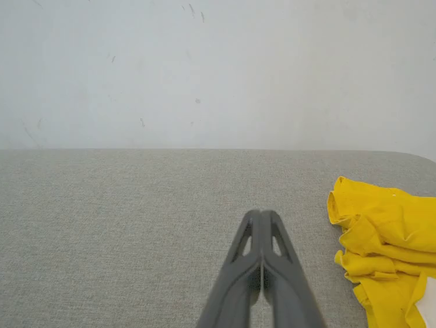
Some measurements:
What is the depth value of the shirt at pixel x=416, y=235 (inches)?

8.1 inches

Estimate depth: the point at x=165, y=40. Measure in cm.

56.7 centimetres

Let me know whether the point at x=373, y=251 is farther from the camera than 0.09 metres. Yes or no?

Yes

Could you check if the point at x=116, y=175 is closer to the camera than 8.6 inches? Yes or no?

No

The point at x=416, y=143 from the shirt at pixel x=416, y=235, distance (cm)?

48.5 centimetres

